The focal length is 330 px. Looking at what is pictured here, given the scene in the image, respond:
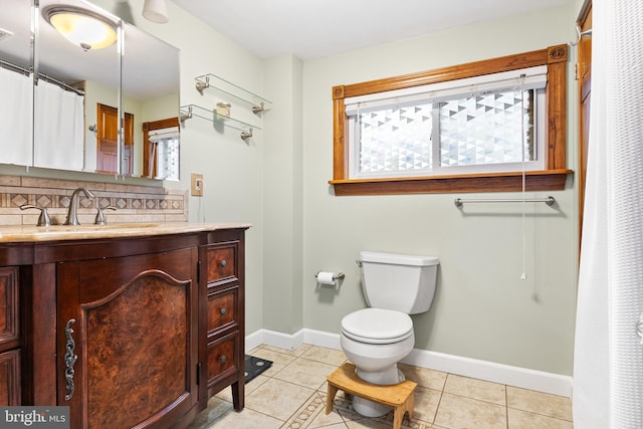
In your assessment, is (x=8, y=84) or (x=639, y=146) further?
(x=8, y=84)

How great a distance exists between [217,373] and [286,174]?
1.39m

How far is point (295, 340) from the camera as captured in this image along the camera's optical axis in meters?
2.41

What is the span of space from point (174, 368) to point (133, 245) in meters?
0.53

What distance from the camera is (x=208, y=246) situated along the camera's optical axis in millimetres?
1429

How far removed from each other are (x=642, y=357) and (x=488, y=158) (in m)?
1.70

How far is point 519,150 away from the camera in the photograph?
1973 mm

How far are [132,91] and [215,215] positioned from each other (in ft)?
2.72

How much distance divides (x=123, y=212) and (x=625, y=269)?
1.83 meters

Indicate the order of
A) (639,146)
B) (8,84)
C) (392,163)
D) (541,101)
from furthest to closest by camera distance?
(392,163) → (541,101) → (8,84) → (639,146)

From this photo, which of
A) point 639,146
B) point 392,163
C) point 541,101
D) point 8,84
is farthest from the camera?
point 392,163

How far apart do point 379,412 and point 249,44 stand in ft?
7.85

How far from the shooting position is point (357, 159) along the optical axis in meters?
2.44

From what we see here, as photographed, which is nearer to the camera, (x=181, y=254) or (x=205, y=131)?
(x=181, y=254)

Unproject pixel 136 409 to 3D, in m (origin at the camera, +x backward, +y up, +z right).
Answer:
(-1.13, -0.67, -0.64)

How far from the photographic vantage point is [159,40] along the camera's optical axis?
172 cm

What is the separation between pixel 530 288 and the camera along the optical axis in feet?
6.16

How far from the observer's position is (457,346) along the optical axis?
2.05 meters

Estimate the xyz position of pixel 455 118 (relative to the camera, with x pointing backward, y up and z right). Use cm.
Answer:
(-212, 62, 87)

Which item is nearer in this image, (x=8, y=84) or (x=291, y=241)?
(x=8, y=84)

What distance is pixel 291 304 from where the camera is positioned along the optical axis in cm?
240

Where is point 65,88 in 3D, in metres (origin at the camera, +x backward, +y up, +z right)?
(-1.38, 0.53, -1.07)

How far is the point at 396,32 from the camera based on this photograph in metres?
2.12
